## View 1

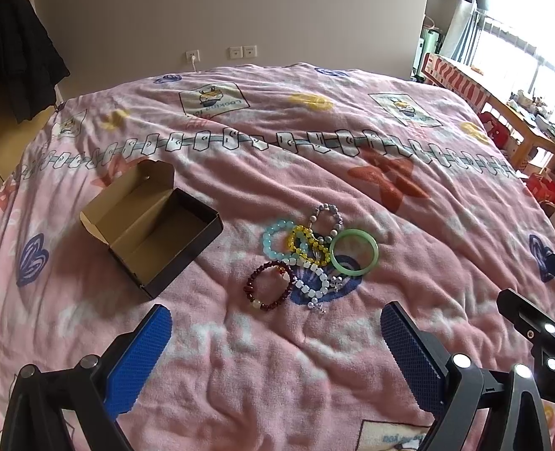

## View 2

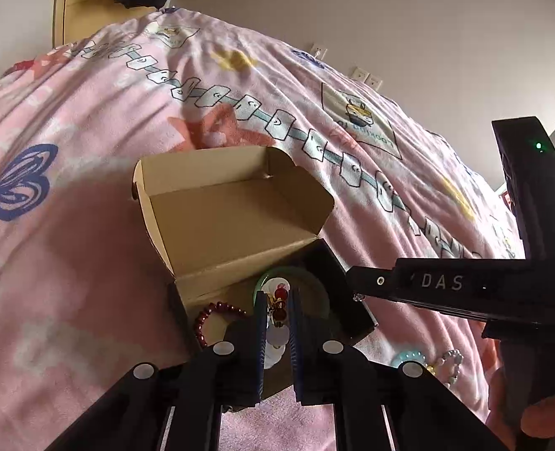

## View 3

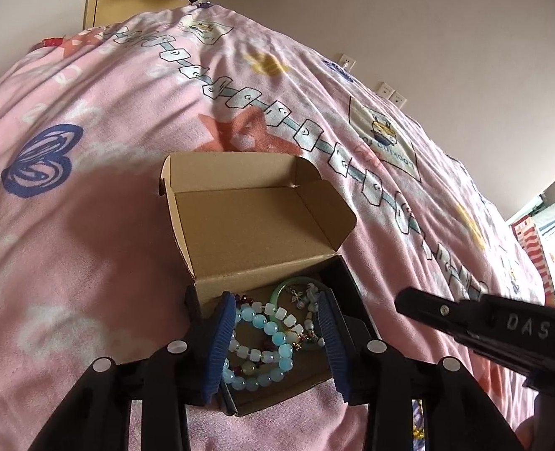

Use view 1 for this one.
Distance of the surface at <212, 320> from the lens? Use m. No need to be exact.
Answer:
0.30
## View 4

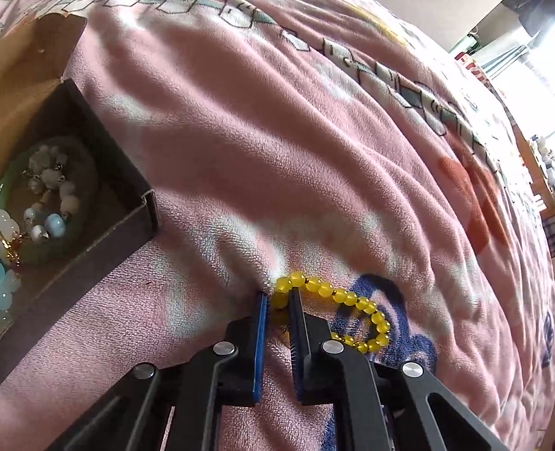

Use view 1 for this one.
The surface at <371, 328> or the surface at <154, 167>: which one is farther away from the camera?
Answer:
surface at <154, 167>
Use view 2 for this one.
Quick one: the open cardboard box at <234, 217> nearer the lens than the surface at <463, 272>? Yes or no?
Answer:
no
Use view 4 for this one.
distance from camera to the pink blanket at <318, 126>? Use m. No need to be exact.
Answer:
0.14
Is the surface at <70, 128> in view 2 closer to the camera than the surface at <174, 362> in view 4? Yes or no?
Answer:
no
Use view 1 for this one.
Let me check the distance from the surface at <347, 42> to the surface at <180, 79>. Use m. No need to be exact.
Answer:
1.26
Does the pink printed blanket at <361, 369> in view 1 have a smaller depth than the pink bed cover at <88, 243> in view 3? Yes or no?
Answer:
no
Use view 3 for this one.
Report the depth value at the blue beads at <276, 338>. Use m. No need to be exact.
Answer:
0.20
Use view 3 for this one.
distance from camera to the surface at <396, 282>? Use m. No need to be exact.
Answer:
0.28
